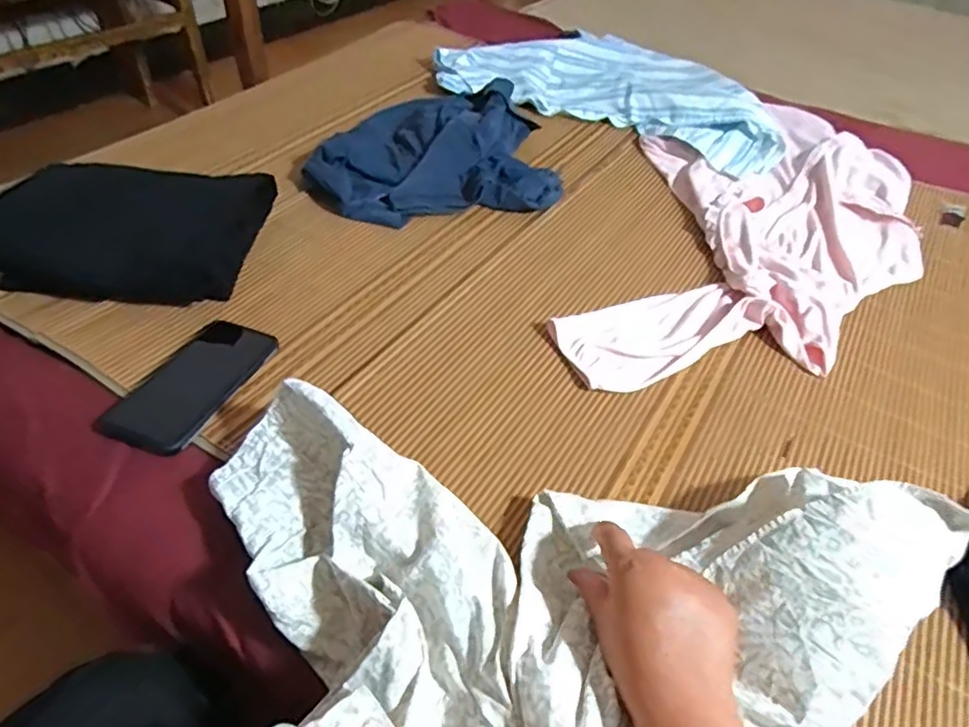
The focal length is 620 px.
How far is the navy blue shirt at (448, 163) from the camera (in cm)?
89.1
